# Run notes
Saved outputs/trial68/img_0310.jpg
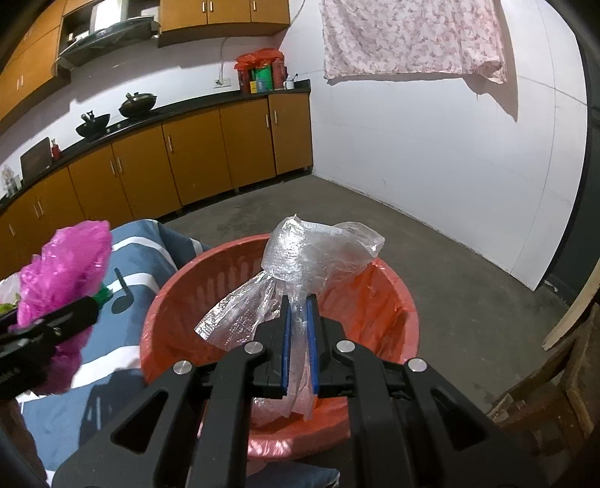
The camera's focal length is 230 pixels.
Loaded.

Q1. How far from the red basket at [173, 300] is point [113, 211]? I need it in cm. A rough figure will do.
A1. 156 centimeters

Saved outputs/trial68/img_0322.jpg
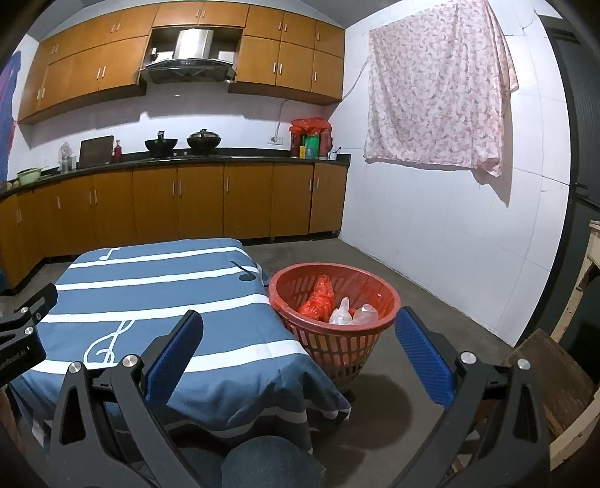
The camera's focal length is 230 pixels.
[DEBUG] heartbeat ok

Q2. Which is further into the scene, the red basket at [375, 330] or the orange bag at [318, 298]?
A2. The orange bag

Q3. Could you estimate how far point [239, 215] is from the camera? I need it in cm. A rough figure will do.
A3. 190 centimeters

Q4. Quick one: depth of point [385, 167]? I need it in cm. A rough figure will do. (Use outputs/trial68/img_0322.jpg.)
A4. 173 centimeters

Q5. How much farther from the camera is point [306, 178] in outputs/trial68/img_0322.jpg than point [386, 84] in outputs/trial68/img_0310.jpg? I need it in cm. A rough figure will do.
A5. 99 centimeters

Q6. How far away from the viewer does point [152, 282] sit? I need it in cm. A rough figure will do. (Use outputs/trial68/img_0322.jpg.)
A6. 44 centimeters

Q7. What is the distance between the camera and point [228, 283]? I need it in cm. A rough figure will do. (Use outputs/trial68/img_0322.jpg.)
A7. 47 centimeters

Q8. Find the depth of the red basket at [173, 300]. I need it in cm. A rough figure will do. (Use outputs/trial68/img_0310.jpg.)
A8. 24 centimeters

